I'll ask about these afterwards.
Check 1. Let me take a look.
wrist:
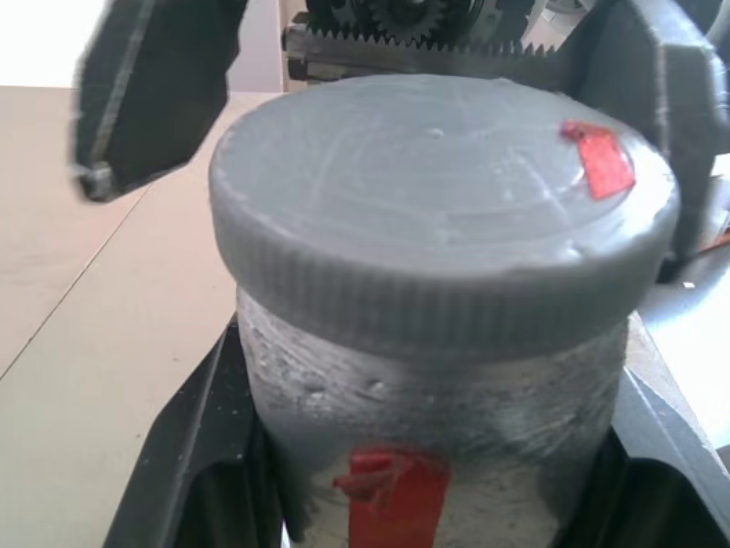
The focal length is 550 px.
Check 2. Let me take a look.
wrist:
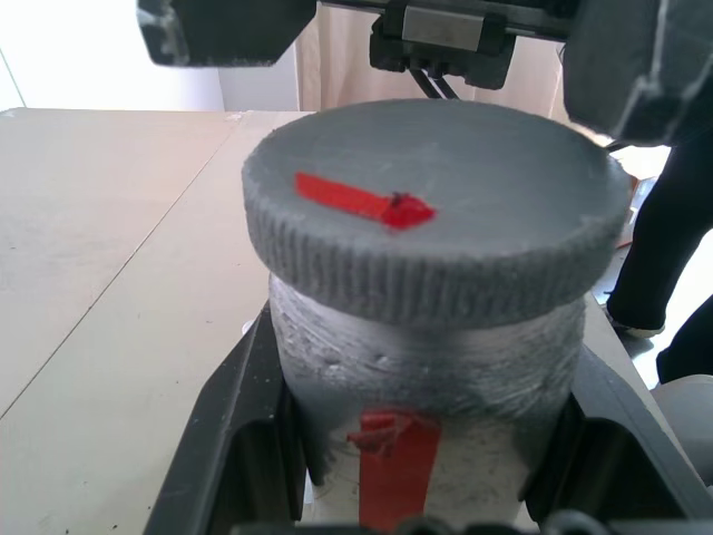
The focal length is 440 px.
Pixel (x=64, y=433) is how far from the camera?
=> 0.223 metres.
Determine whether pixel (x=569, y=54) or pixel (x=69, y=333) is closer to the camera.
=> Pixel (x=569, y=54).
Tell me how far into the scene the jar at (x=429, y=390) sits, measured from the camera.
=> 0.054 metres.
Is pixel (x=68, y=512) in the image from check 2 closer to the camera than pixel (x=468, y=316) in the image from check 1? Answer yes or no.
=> No.
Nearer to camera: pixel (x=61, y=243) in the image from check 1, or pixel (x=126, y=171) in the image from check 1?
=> Pixel (x=126, y=171) in the image from check 1.
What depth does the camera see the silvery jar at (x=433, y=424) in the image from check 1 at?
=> 0.054 metres.
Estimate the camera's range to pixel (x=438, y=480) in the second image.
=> 0.061 metres.
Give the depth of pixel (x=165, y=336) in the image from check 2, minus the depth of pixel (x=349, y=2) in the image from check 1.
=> 0.168 metres.
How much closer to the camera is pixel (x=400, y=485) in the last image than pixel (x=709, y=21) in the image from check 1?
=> 0.168 metres.
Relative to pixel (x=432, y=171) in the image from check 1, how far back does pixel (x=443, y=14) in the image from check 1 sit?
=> 0.056 metres.
